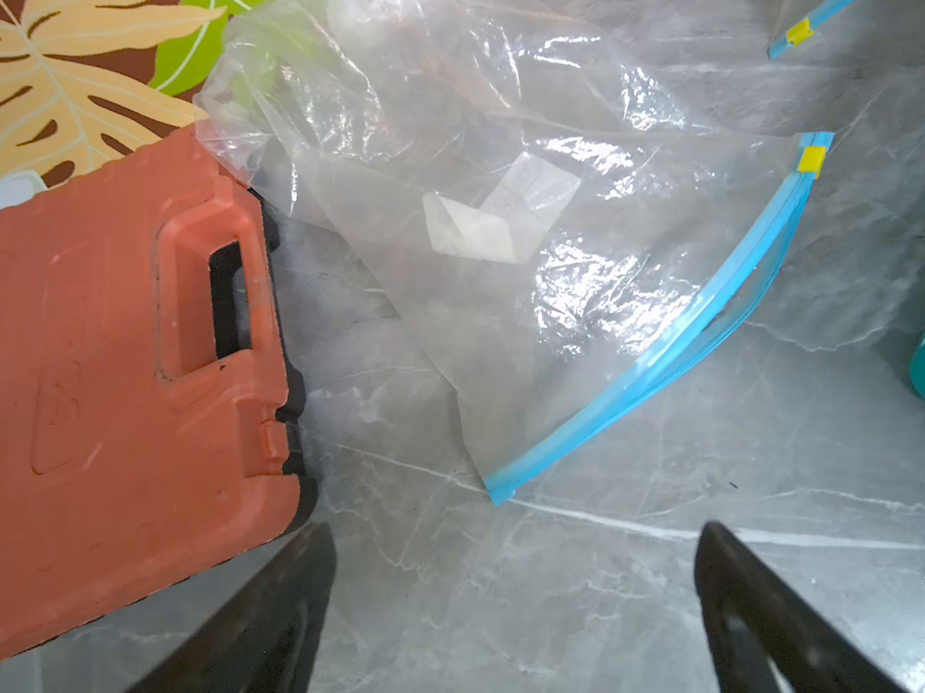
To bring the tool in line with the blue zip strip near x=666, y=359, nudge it right.
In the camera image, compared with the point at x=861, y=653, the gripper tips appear higher.
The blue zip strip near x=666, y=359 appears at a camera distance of 0.196 m.
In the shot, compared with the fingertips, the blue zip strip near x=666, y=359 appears higher.
